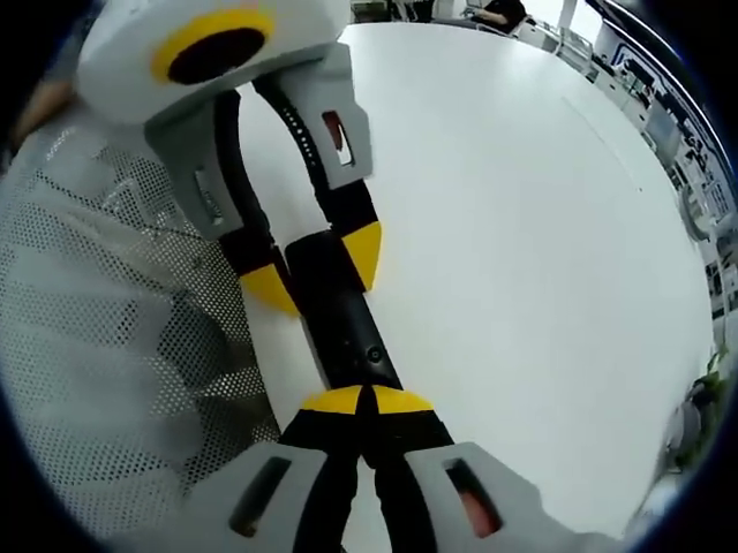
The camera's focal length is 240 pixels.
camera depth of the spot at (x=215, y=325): 5.8 inches
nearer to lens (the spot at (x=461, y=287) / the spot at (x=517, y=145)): the spot at (x=461, y=287)
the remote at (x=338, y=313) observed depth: 5.7 inches
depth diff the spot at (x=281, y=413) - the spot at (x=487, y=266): -1.1 inches
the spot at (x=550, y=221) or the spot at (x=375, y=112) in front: the spot at (x=550, y=221)
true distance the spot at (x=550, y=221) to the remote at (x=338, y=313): 7.8 inches
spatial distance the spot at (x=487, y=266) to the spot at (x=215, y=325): 7.9 inches
